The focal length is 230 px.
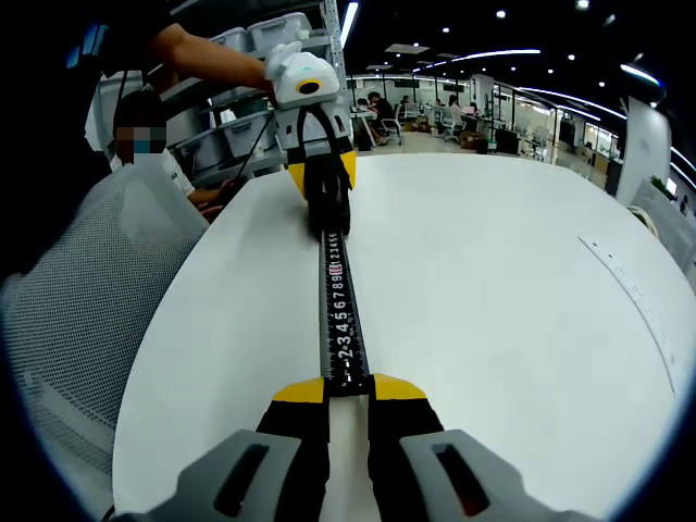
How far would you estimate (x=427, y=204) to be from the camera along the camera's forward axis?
302 millimetres

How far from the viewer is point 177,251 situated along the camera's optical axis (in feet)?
0.950

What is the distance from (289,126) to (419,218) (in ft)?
0.662

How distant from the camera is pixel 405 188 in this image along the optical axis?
352 mm

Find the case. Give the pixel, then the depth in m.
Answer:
(324,193), 0.235 m

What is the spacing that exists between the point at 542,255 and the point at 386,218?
200 mm

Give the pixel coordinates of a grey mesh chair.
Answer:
(76,315)

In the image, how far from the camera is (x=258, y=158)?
3.157 ft

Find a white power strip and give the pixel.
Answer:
[636, 297]

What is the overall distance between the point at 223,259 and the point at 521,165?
75.1 cm

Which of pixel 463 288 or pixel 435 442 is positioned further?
pixel 463 288

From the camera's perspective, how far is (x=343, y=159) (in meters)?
0.270

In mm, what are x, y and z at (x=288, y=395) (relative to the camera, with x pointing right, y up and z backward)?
(-26, -52, -81)

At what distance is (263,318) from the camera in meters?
0.178

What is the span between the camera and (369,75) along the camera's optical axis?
4258 millimetres

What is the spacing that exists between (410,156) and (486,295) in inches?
18.62

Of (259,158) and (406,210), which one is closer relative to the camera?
(406,210)

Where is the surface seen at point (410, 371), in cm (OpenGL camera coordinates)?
(3.7, -6.5, -13.2)

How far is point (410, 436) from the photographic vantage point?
0.058 metres

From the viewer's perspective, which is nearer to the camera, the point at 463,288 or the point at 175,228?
the point at 463,288
